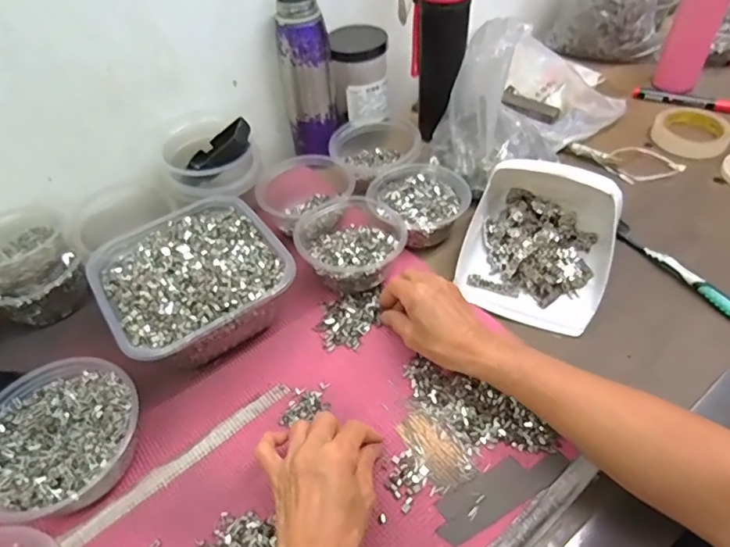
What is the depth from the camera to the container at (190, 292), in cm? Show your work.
Edge pixels: (109, 329), (282, 242)
Actual span parallel to the image plane ≈ 20.1 cm
Span in the image = √((282 - 109)² + (329 - 242)²) = 194 px
Focal length ≈ 500 px
Distance from the camera = focal length × actual span / span in the image = 500 × 20.1 / 194 = 51.8 cm
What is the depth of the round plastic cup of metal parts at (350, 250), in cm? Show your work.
Edge pixels: (293, 240), (407, 240)
Actual span parallel to the image plane ≈ 12.7 cm
Span in the image = 407 - 293 = 114 px
Distance from the camera = focal length × actual span / span in the image = 500 × 12.7 / 114 = 55.7 cm
